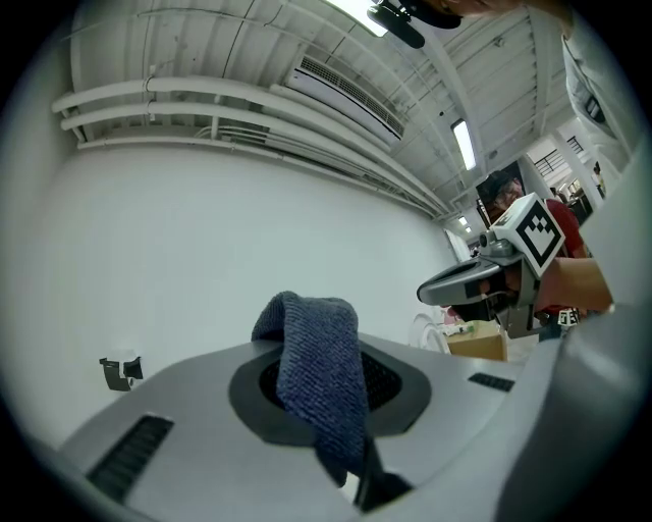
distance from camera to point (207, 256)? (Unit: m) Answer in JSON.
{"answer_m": 0.680}
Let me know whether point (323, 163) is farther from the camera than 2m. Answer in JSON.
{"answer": false}
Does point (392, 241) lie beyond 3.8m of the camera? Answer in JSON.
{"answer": false}
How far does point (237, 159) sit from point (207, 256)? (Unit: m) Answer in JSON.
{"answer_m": 0.853}
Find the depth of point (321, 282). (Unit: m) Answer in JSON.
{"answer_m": 1.011}
